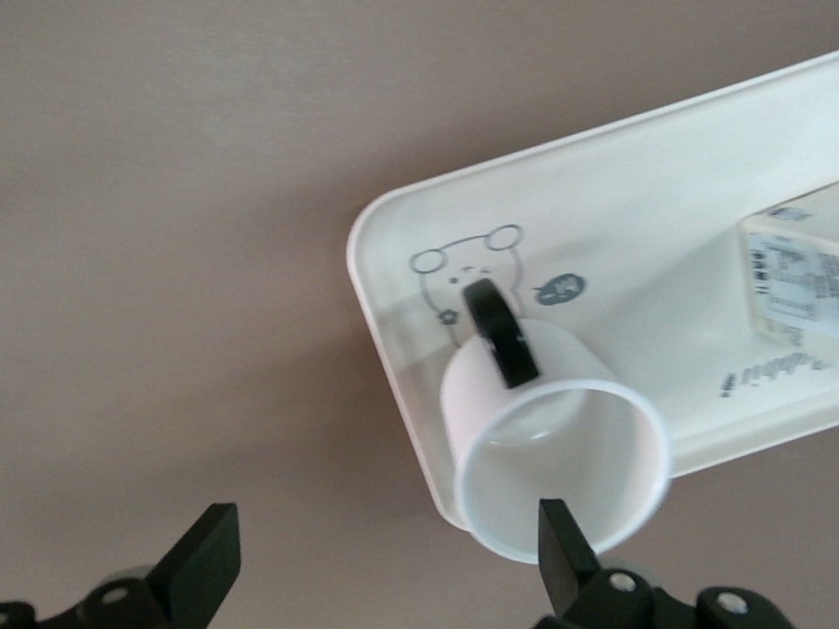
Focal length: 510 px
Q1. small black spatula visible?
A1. Nope

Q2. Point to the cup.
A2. (549,433)

